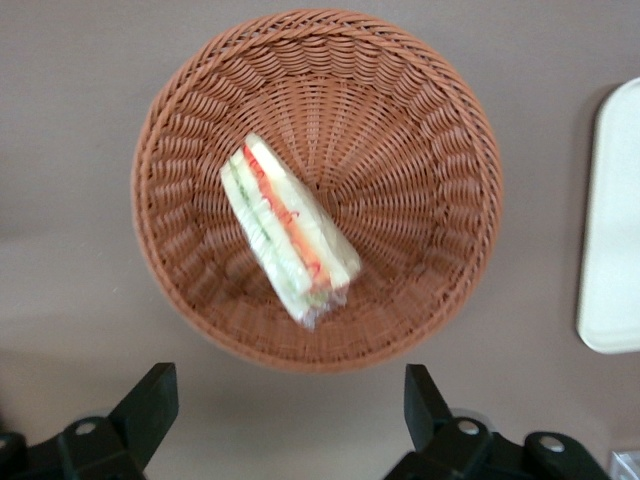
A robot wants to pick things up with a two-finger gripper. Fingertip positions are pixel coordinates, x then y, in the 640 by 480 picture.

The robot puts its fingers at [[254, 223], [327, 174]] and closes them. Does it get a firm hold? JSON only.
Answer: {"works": false, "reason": "finger_hits_object"}

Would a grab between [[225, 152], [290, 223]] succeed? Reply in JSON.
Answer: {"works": false, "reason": "finger_hits_object"}

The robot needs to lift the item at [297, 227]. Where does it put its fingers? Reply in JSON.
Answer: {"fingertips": [[268, 282], [344, 234]]}

